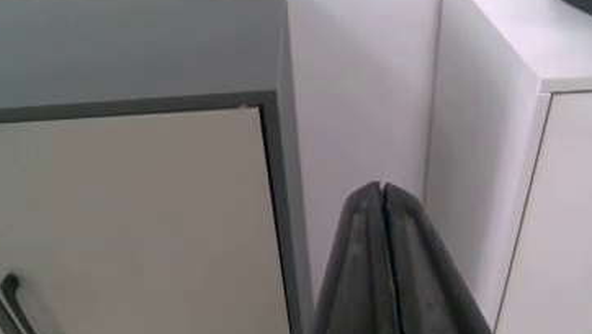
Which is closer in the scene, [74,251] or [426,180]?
[74,251]

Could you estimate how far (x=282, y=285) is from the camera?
48.8 cm

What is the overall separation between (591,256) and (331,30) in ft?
1.295

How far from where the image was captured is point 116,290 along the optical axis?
48.6cm

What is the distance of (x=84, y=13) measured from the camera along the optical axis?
0.573 meters

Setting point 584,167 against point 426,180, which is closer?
point 584,167

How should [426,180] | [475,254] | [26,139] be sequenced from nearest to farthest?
1. [26,139]
2. [475,254]
3. [426,180]

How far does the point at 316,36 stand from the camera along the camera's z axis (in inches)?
26.79

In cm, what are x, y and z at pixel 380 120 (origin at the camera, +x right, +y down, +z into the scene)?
(11.6, -6.3, 74.1)

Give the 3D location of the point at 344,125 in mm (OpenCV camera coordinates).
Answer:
(67, -56, 747)

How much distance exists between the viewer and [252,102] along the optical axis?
38.8cm

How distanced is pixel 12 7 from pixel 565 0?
56.5cm

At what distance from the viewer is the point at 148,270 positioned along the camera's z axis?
1.550ft

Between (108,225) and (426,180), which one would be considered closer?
(108,225)

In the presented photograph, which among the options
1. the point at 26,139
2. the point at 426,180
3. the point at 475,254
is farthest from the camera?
the point at 426,180

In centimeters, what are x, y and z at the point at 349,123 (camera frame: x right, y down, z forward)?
(7.4, -5.8, 74.6)

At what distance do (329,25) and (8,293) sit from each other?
450 mm

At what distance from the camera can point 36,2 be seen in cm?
62.2

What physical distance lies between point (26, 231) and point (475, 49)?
437 millimetres

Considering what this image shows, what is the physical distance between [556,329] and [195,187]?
40.8 centimetres

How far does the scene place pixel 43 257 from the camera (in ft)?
1.519

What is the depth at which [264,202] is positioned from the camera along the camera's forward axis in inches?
16.93

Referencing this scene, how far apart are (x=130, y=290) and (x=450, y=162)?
1.257 ft
